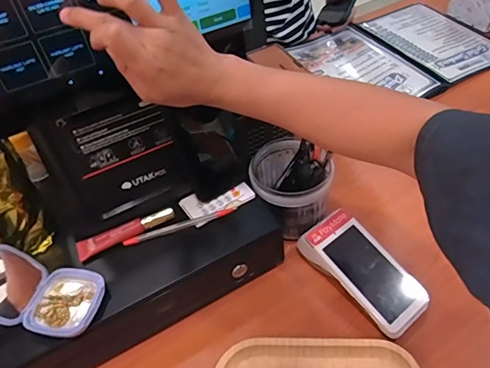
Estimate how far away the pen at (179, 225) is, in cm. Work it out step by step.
Edge pixels: (122, 244), (237, 209)
Physical span across the line of sight ≈ 15.1 cm
Span in the image = √((237 − 122)² + (244 − 209)²) = 120 px
Focal length ≈ 430 px
Distance = focal length × physical span ÷ span in the image = 430 × 15.1 ÷ 120 = 54.1 cm
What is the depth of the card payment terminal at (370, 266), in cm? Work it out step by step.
Edge pixels: (316, 224), (414, 322)
Physical span across the line of sight ≈ 18.4 cm
Span in the image = √((414 − 316)² + (322 − 224)²) = 139 px
Distance = focal length × physical span ÷ span in the image = 430 × 18.4 ÷ 139 = 56.9 cm
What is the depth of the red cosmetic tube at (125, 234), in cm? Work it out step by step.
Edge pixels: (77, 253), (173, 208)
Physical span across the line of sight ≈ 13.0 cm
Span in the image = √((173 − 77)² + (253 − 208)²) = 106 px
Distance = focal length × physical span ÷ span in the image = 430 × 13.0 ÷ 106 = 52.7 cm
